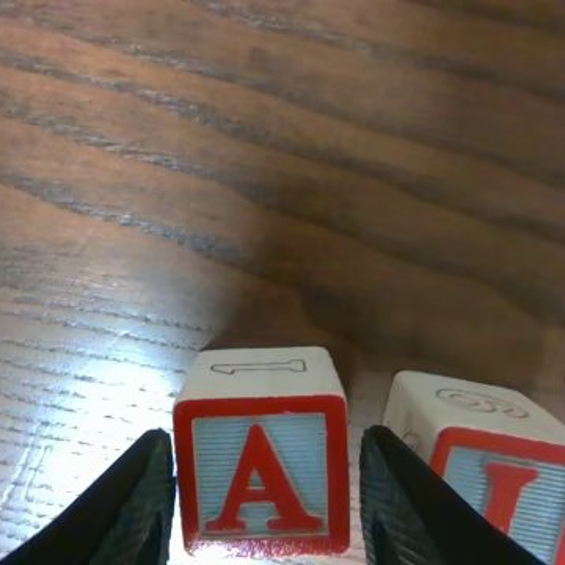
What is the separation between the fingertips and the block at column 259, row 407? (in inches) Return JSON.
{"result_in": 0.6}
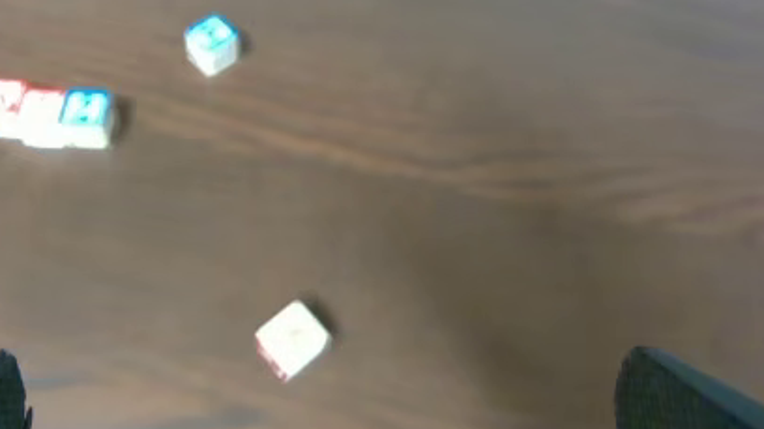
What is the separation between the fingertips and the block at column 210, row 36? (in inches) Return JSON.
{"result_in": 16.2}
